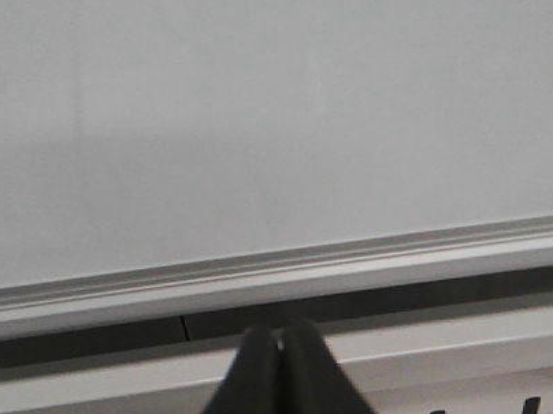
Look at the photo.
Seen from the camera, which is farther off, the point at (x=375, y=396) or the point at (x=221, y=291)? Use a full sentence.
Answer: Measured from the camera, the farther of the point at (x=375, y=396) and the point at (x=221, y=291) is the point at (x=375, y=396).
Determine whether the point at (x=8, y=37) is positioned farther from the camera than the point at (x=382, y=388). True or false?
Answer: False.
What's the z-distance of the point at (x=132, y=226) from the camera? A rough figure will do. Use a full sentence.
Answer: The point at (x=132, y=226) appears at a camera distance of 8 in.
How far does the camera sit from the point at (x=433, y=92)? A rough figure will do. Use a full sentence.
Answer: The depth of the point at (x=433, y=92) is 8 in.
